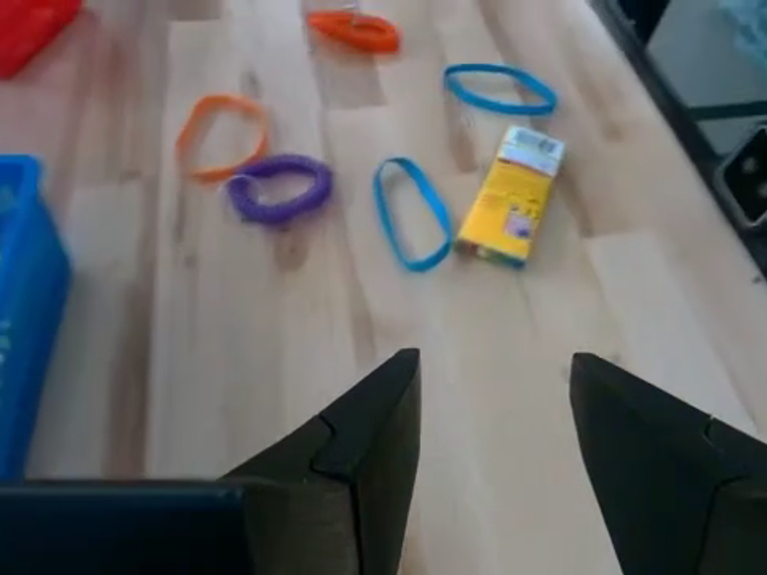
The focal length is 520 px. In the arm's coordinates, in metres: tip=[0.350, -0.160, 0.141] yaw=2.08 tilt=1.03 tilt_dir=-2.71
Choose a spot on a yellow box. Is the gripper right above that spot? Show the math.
Yellow box: pixel (504, 218)
Where the gripper would land: (436, 529)
Error right in the picture: about 0.029 m
Error up in the picture: about 0.146 m
Picture right, in the arm's axes = (cos(yaw), sin(yaw)) = (cos(2.08), sin(2.08)) = (-0.487, 0.873)
Picture up, in the arm's axes = (-sin(yaw), cos(yaw)) = (-0.873, -0.487)
Move = error right * picture right + error up * picture up = 0.029 * (-0.487, 0.873) + 0.146 * (-0.873, -0.487) = (-0.142, -0.046) m
Target = tip + move = (0.350, -0.160) + (-0.142, -0.046) = (0.208, -0.206) m
Distance to move = sqrt((-0.142)^2 + (-0.046)^2) = 0.149 m
Lined up (within 0.02 m)? 0.149 >= 0.02, so no
